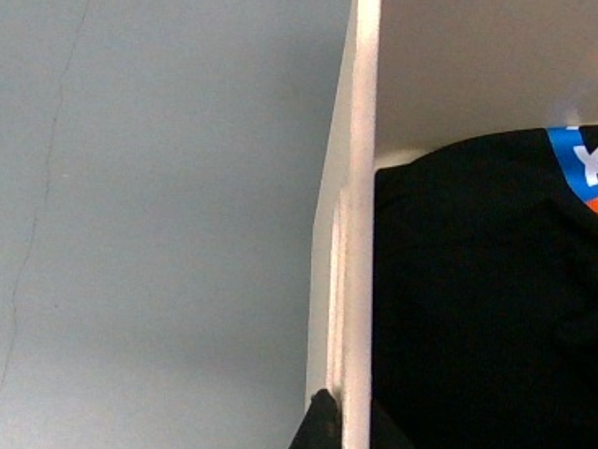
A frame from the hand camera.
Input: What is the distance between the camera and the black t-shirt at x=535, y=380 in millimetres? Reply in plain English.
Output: 287 mm from the camera.
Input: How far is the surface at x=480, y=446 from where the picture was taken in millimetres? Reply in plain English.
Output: I'd say 278 mm.
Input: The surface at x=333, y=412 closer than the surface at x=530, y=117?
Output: yes
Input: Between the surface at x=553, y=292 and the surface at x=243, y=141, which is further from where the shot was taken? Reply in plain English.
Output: The surface at x=243, y=141, I'd say.
